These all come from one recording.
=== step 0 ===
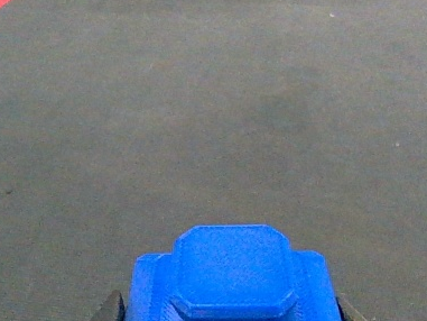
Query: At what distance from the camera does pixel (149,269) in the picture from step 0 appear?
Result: 9cm.
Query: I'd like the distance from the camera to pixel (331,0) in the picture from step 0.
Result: 90cm.
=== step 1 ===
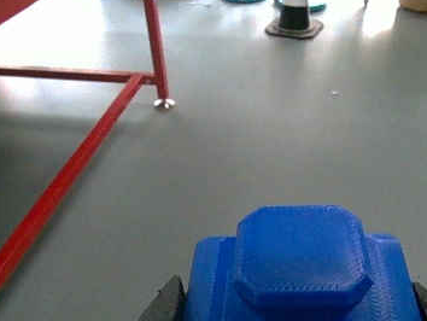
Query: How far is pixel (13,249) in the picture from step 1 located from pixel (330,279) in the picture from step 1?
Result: 135cm.
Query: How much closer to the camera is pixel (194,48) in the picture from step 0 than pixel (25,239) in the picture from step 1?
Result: 64cm.
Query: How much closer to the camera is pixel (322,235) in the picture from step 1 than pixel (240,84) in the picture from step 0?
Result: 52cm.
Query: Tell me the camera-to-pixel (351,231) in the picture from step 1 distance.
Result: 7cm.
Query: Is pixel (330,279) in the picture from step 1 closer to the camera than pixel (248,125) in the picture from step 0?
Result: Yes.
